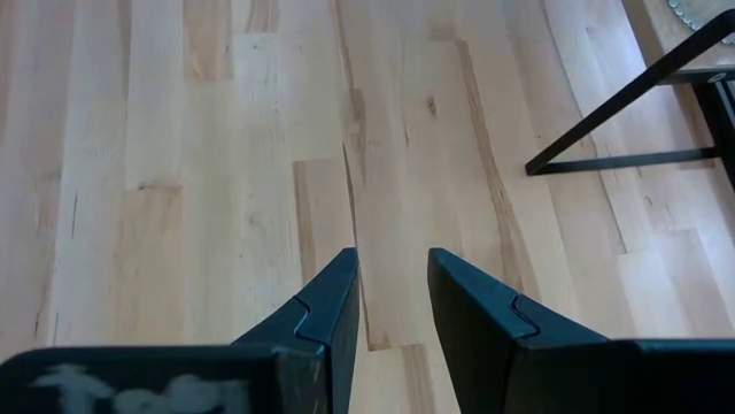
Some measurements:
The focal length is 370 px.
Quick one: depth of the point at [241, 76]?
32.4 cm

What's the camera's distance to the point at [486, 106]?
34.2 cm

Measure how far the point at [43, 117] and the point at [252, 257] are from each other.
20.3 cm

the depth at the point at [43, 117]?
29.5 cm

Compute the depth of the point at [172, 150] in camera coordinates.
29.9 cm

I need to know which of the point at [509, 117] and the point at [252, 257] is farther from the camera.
The point at [509, 117]

